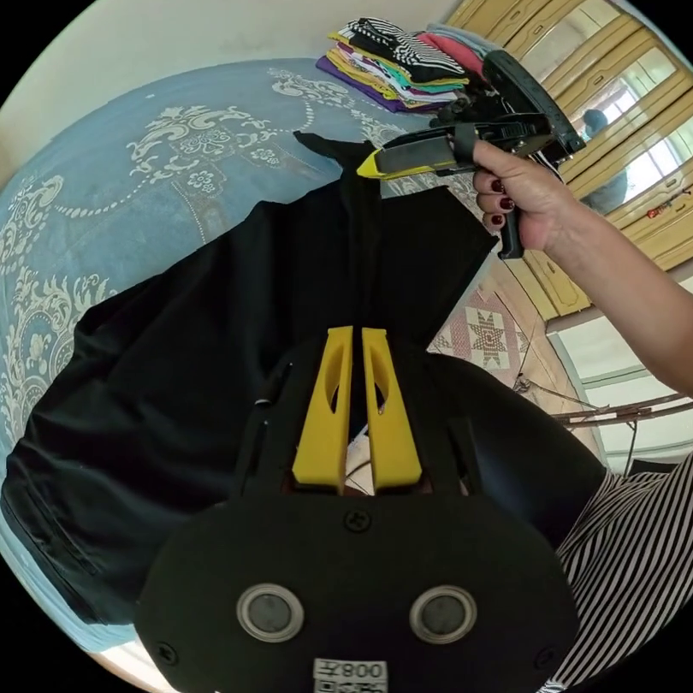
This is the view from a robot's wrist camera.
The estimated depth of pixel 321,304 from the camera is 0.23 m.
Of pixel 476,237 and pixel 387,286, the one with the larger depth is pixel 476,237.
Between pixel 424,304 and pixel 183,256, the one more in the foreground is pixel 183,256.
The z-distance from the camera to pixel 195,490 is 0.16 m.
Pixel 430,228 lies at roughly 0.32 m from the camera.
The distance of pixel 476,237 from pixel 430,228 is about 0.11 m.
